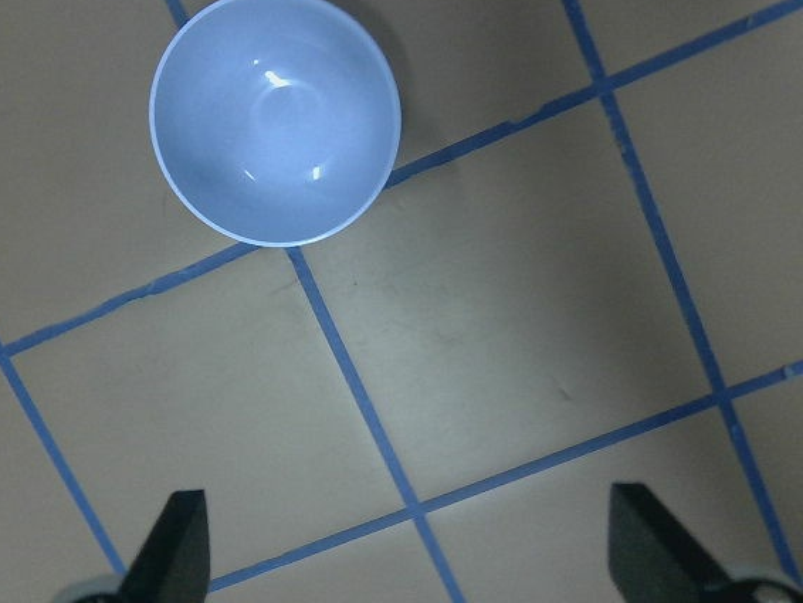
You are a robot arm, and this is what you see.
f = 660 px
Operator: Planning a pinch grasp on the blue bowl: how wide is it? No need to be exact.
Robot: 149 millimetres.
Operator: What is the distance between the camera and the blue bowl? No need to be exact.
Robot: 448 millimetres.
